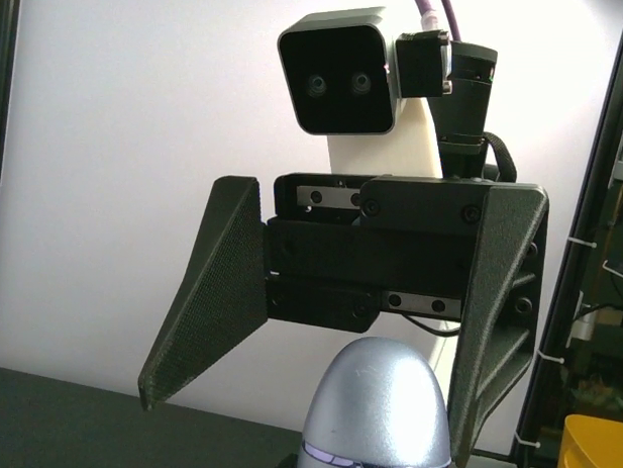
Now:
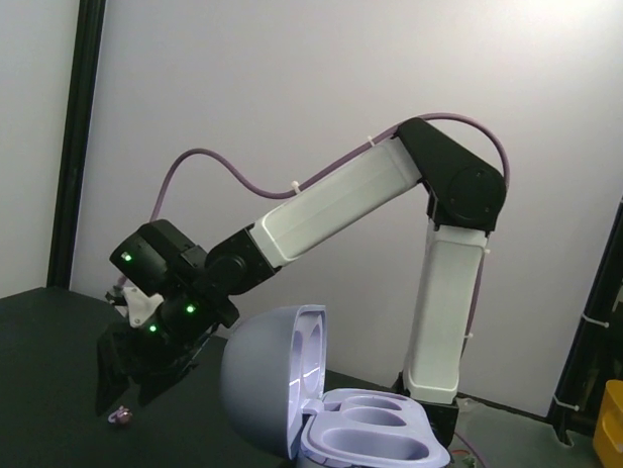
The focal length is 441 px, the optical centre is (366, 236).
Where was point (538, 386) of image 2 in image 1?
[500, 425]
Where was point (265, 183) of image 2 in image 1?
hidden
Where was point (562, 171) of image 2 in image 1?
hidden
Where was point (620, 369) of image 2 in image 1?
[576, 402]
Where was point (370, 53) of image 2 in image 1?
hidden
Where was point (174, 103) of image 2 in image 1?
[100, 150]
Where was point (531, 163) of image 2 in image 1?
hidden
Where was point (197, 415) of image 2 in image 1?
out of view
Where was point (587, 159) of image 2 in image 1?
hidden
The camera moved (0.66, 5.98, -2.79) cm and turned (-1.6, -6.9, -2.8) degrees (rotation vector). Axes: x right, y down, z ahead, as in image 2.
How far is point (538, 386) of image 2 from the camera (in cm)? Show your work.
Same point in image 1: (500, 425)
Lens distortion: small
Without the rotation = (500, 425) rotated by (1.6, 6.9, 2.8) degrees = (549, 426)
Parallax in y = 426 − 386 = 40 px
Pixels from centre = 426 − 236 = 190 px
Depth = (focal length × move down − pixels from centre × move ahead) ÷ parallax = (441 × 5.98 − 190 × (-2.79)) ÷ 40 = (2637.18 − (-530.1)) ÷ 40 = 3167.28 ÷ 40 = 79.2 cm
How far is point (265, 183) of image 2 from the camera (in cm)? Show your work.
Same point in image 1: hidden, so can't triangulate
Depth by eye ≈ 80.2 cm
